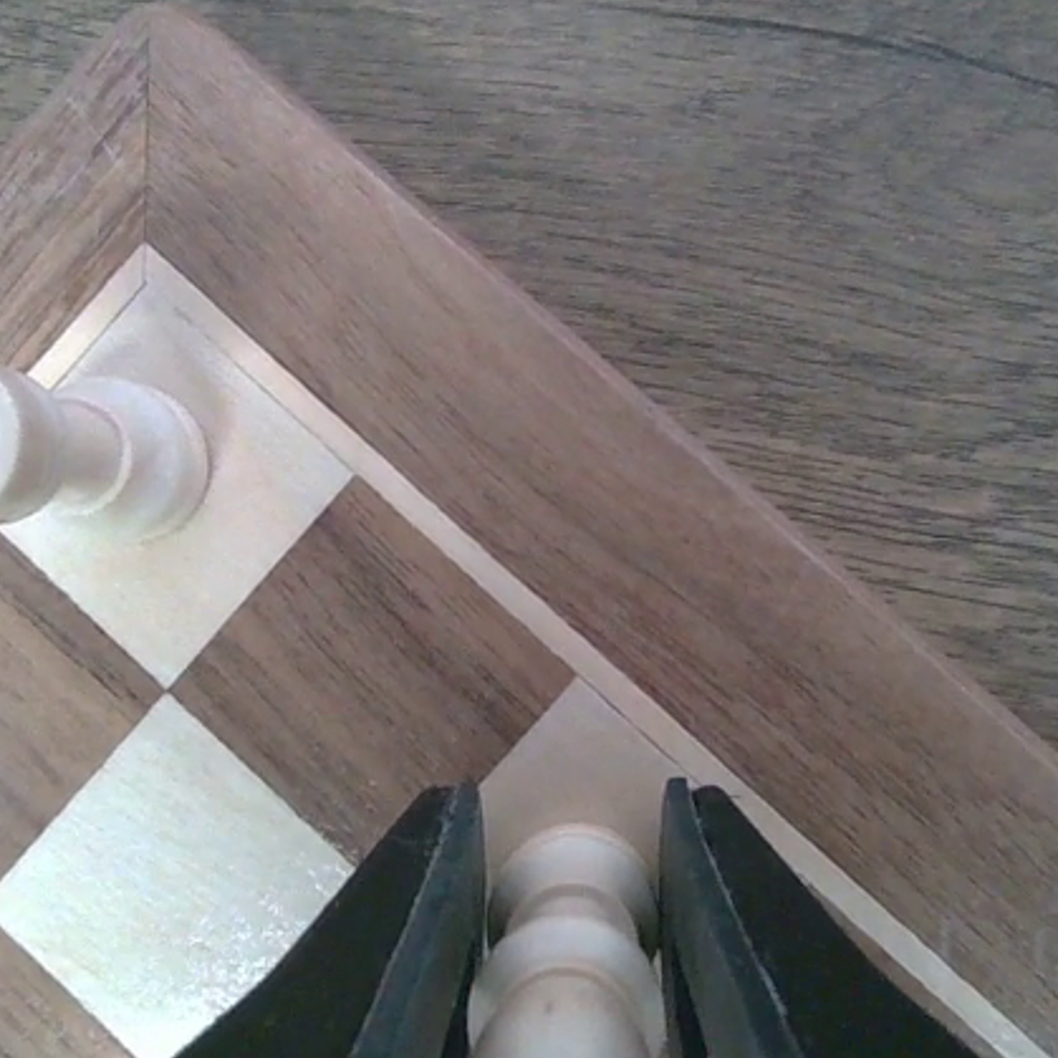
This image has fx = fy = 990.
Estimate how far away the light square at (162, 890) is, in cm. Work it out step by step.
True size ≈ 3.0 cm
Opposite edges: (70, 988), (264, 783)
Size in pixels = √((264 - 70)² + (988 - 783)²) = 282 px
Depth = focal length · true size / size in pixels = 990 · 3.0 / 282 = 10.5 cm
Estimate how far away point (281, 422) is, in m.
0.103
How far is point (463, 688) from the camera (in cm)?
10.0
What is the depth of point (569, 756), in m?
0.099
